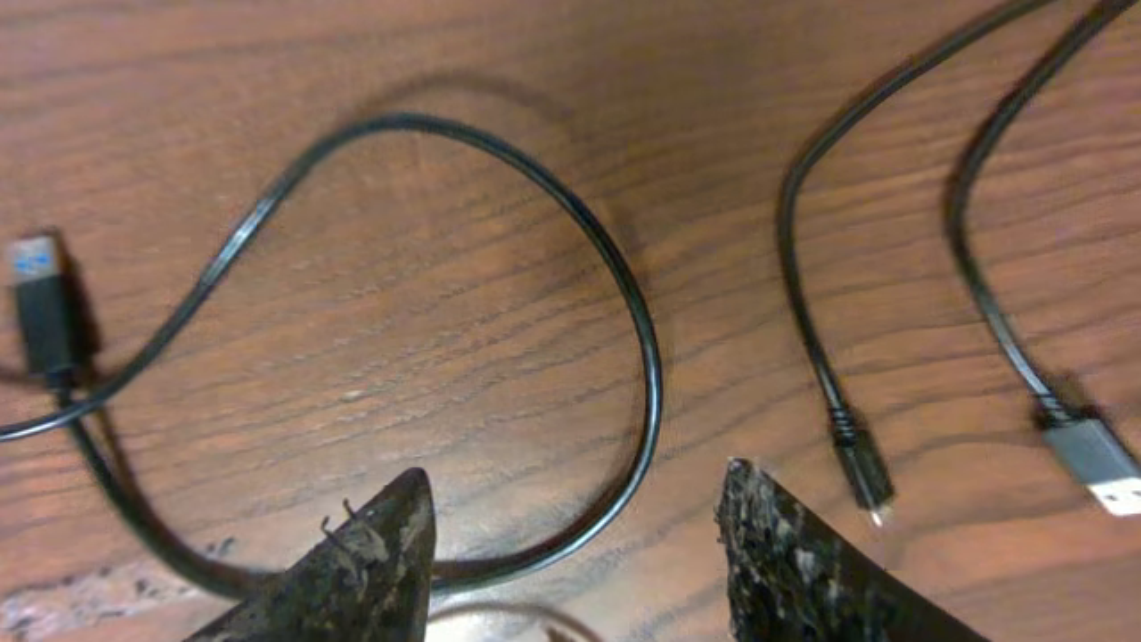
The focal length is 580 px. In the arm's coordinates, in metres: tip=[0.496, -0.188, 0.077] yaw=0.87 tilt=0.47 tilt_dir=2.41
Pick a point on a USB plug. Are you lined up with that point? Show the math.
USB plug: at (45, 304)
Going straight down, the gripper lands at: (561, 445)
Error right in the image: about -0.153 m
Error up in the image: about 0.042 m
Image right, in the arm's axes = (cos(yaw), sin(yaw)) = (cos(0.87), sin(0.87)) = (0.645, 0.764)
Image up, in the arm's axes = (-sin(yaw), cos(yaw)) = (-0.764, 0.645)
Move = error right * image right + error up * image up = -0.153 * (0.645, 0.764) + 0.042 * (-0.764, 0.645) = (-0.131, -0.090) m
Goal = tip + move = (0.496, -0.188) + (-0.131, -0.090) = (0.365, -0.278) m
Length of the move = sqrt((-0.131)^2 + (-0.090)^2) = 0.159 m
Lined up (within 0.02 m)? 0.159 >= 0.02, so no
